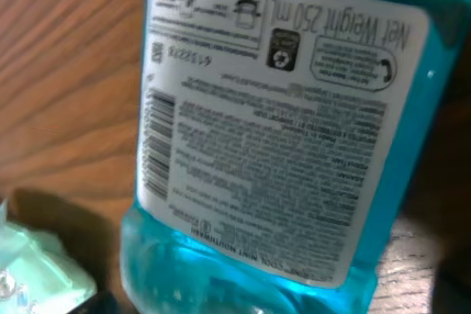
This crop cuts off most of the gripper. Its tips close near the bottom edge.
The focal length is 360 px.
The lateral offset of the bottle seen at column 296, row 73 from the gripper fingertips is 0.2 inches to the right.
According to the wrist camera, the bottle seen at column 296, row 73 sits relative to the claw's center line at 2.5 inches up.
